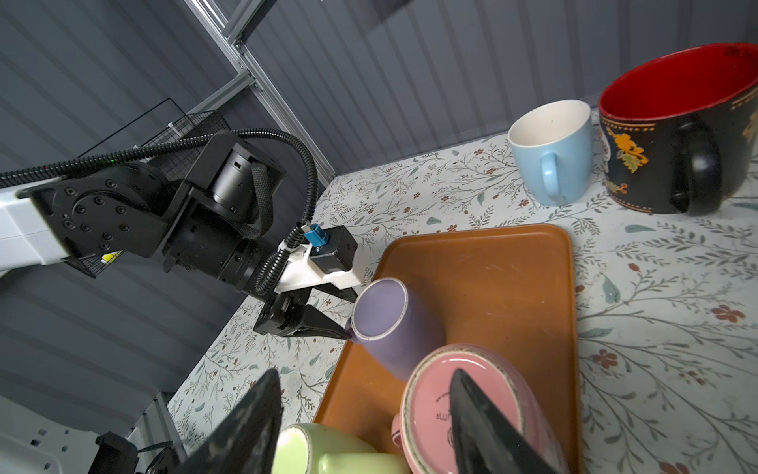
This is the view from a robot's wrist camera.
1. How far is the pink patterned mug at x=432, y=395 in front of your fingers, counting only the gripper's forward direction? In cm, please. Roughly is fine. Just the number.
5
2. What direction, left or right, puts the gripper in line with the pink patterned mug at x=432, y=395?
right
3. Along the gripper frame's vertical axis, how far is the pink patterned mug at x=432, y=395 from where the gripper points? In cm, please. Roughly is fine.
down 9
